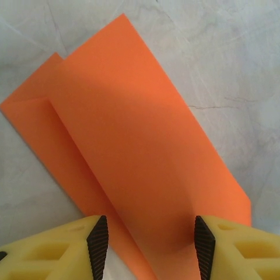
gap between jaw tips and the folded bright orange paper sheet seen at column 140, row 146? 3.3 centimetres
